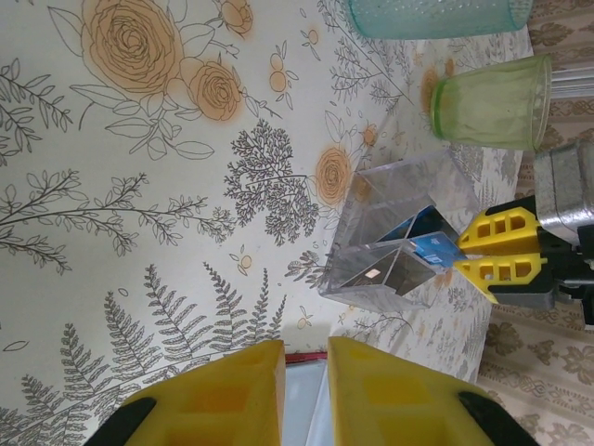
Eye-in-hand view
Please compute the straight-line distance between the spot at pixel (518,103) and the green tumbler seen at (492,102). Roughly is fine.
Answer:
21 mm
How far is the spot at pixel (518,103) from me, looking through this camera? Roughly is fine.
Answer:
302 mm
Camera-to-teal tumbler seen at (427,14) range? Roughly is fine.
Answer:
204 mm
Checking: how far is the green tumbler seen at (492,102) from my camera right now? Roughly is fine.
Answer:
317 mm
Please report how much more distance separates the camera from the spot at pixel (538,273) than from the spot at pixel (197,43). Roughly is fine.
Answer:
56 mm
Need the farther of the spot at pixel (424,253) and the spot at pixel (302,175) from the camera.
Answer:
the spot at pixel (424,253)
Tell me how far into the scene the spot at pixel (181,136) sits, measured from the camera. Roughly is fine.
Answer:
163 mm
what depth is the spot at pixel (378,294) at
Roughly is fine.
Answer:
274 mm
